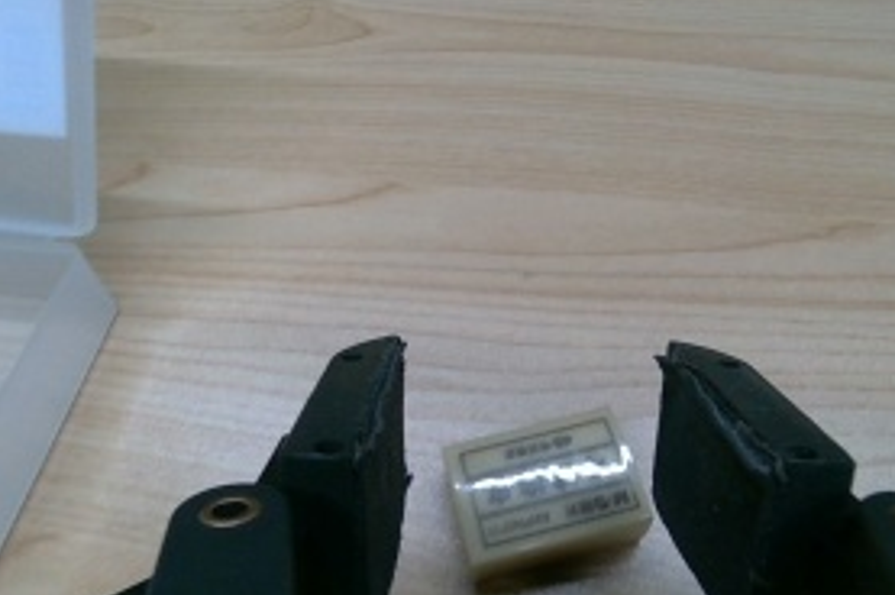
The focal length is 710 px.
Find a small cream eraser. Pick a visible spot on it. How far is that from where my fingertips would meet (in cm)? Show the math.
Where the fingertips would meet: pixel (529, 415), depth ≈ 11.2 cm
Small cream eraser: pixel (547, 493), depth ≈ 12.2 cm
Ahead = object depth − fingertip depth = 12.2 − 11.2 = 1.0 cm
Right of the fingertips ≈ 0.4 cm
Down from the fingertips ≈ 1.4 cm
Distance = √(ahead² + right² + down²) = √(1.0² + 0.4² + 1.4²) = 1.8 cm
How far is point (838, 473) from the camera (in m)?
0.07
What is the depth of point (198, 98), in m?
0.20
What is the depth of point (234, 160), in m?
0.18
